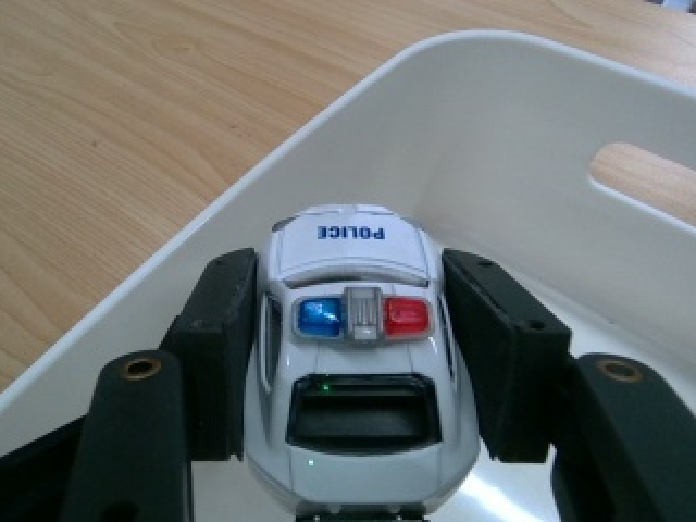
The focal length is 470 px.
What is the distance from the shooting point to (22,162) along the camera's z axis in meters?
0.244

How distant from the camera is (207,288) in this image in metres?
0.080

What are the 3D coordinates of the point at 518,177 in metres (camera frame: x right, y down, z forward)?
(0.065, -0.032, 0.186)

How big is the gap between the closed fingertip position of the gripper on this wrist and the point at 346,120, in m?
0.055

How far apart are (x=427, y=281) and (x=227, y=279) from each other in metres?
0.035

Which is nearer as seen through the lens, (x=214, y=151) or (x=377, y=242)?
(x=377, y=242)

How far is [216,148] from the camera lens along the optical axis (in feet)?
0.831

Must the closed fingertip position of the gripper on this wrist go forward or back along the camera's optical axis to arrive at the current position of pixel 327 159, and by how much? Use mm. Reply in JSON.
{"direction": "forward", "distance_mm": 30}

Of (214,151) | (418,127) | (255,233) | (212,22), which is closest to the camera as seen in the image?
(255,233)

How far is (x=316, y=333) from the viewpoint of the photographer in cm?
7.3

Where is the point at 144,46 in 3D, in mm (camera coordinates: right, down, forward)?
(-133, -141, 298)

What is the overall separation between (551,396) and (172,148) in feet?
0.766

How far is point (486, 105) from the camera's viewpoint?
171 millimetres

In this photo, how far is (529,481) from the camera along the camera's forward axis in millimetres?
172

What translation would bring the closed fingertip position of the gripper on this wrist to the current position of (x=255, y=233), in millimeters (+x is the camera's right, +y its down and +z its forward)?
(-25, -14, 19)

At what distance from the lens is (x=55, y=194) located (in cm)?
23.4

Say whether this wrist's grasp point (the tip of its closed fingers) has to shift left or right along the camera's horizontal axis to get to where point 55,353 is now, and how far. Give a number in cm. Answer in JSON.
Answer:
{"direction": "left", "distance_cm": 6.1}

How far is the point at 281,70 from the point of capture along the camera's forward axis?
287mm

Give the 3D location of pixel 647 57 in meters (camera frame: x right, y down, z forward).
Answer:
(0.179, -0.122, 0.298)

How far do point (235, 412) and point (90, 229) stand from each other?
0.627 ft

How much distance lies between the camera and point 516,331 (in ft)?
0.234

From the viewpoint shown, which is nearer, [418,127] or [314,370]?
[314,370]

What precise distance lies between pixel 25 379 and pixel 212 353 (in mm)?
53

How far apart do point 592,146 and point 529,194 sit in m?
0.031

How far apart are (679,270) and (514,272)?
59 millimetres

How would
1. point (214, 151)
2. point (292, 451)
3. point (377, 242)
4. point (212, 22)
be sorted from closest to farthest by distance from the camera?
point (292, 451)
point (377, 242)
point (214, 151)
point (212, 22)

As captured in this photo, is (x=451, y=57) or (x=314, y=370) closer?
(x=314, y=370)
